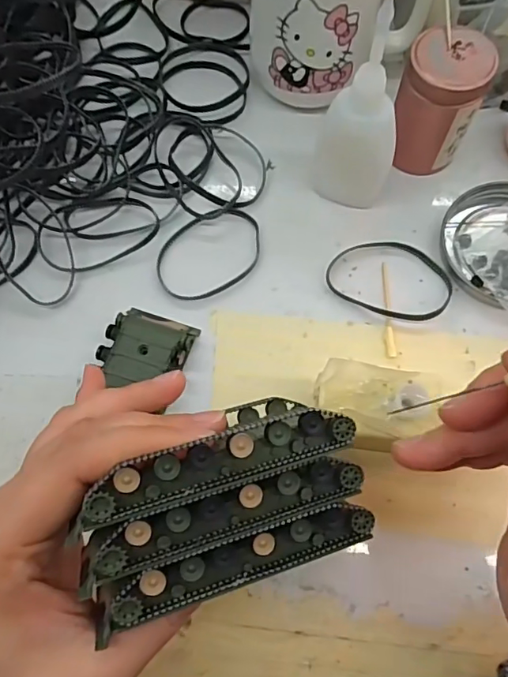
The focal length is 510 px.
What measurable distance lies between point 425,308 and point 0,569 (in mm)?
237

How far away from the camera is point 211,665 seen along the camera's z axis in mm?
223

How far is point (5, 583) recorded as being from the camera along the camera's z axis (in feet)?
0.49

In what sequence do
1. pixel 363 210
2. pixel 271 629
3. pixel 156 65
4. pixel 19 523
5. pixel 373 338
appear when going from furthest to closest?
pixel 156 65, pixel 363 210, pixel 373 338, pixel 271 629, pixel 19 523

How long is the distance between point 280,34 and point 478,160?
0.14 meters

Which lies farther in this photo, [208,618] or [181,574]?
[208,618]

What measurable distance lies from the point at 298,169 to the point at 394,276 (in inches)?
3.68

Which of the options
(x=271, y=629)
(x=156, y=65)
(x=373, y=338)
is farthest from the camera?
(x=156, y=65)

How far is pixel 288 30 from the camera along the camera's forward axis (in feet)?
0.97

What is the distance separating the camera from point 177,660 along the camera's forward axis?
8.87 inches

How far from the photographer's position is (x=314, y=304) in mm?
293

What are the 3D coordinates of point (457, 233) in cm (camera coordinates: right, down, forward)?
(12.1, -6.1, 30.7)

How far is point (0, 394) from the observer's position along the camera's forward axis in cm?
28.1

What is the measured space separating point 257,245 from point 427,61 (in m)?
0.13

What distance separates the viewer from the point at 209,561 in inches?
6.26

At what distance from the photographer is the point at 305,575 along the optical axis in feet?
0.78

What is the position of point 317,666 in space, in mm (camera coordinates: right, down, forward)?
(29, 151, 223)

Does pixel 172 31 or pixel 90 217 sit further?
pixel 172 31

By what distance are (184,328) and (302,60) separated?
0.559ft

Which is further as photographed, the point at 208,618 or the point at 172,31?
the point at 172,31

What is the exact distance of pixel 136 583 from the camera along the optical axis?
0.499ft

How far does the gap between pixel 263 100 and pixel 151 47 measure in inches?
3.49

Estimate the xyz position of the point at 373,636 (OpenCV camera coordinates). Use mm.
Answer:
(56, 139, 226)
